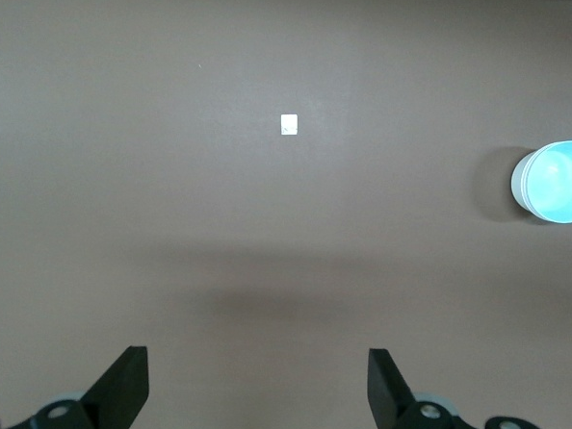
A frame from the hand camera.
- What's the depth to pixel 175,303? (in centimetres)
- 60.1 centimetres
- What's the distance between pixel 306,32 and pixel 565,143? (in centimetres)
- 41.1 centimetres
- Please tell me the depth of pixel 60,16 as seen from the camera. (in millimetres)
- 552 millimetres
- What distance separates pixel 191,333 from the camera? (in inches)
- 23.9 inches
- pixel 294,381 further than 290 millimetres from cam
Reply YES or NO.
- YES
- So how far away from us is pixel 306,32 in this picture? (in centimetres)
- 56.0 centimetres
